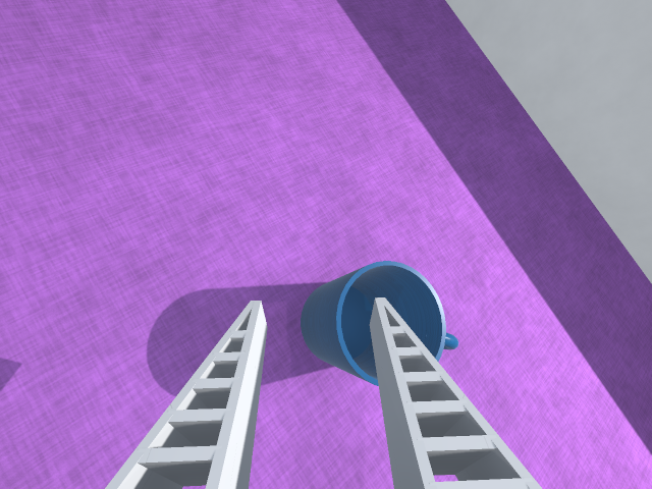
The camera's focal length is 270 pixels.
* **the mug at (358,313) camera distance (centimeters):** 26.1
* **the mug at (358,313) distance from the spot at pixel (388,26) (centimeters):** 41.3
* **farther-by the spot at pixel (498,49) vs the spot at pixel (388,26) (centimeters):** 8.8
* **the spot at pixel (554,387) depth (centimeters):** 31.2
* **the spot at pixel (155,76) camera distance (centimeters):** 26.7
* **sensor-to-spot at pixel (310,285) distance (centimeters):** 25.8
* **farthest of the spot at pixel (228,80) and the spot at pixel (425,74):** spot at pixel (425,74)
